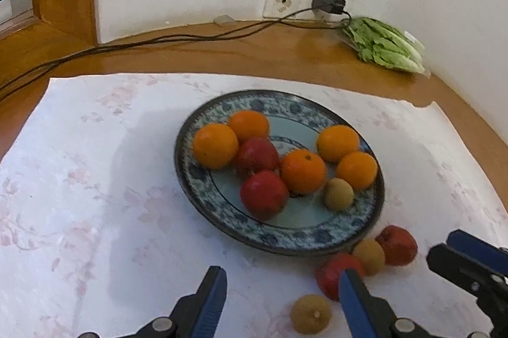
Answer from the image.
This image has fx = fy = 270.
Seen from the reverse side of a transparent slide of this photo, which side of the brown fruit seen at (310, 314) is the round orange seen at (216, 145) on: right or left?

right

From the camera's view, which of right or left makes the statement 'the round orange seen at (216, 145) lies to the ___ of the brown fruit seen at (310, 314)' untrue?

right

